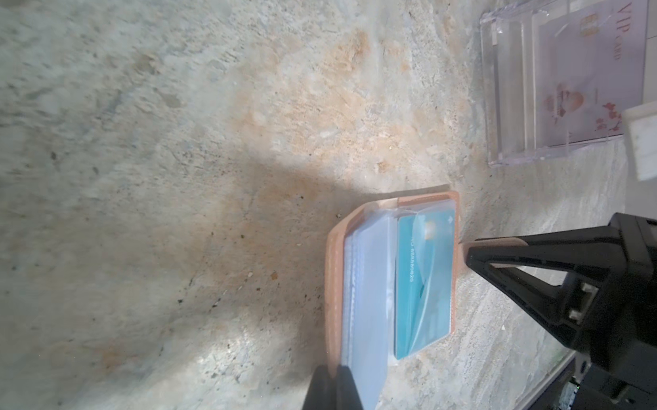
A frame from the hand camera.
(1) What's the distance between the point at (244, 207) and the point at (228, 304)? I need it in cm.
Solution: 4 centimetres
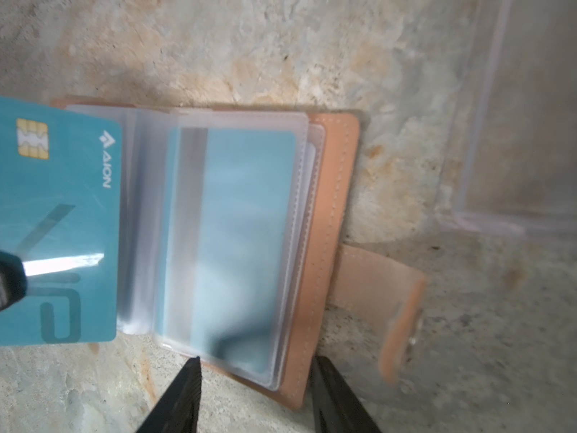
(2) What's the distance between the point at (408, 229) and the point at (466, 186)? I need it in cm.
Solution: 2 centimetres
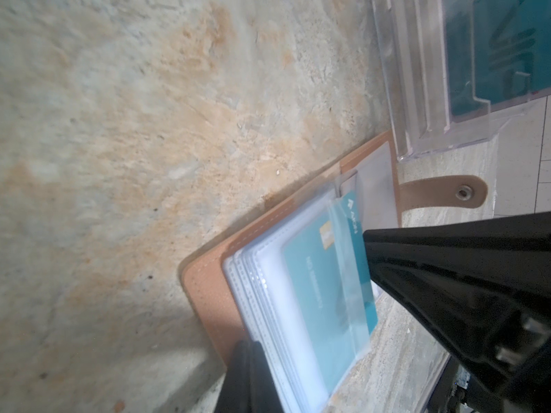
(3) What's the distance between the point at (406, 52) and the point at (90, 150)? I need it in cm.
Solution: 20 centimetres
